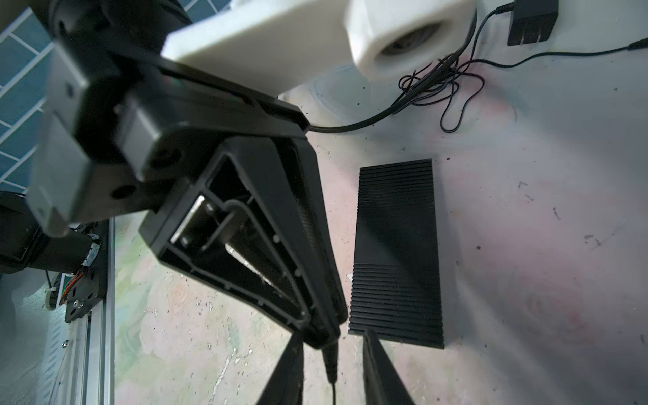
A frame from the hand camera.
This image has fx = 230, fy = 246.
closest to cam between the plug at (331, 361) and pixel (493, 161)? Tell me briefly.
=> The plug at (331, 361) is nearer the lens.
Looking at this photo, is pixel (458, 352) or pixel (473, 223) farther from where the picture was taken? Tell me briefly.
=> That's pixel (473, 223).
Depth check: is the ribbed black switch at (396, 252) in front of pixel (81, 237) from the camera's point of view?
=> Yes
am i right that pixel (190, 345) is further from camera than pixel (159, 213)
=> Yes
How much distance lies between pixel (159, 213) and the plug at (331, 361), point to point? Tell me briefly.
=> Around 8.3 cm, point to point.
What's the distance to pixel (197, 338) from the camera position? Tell me briefly.
=> Estimated at 25.3 cm.
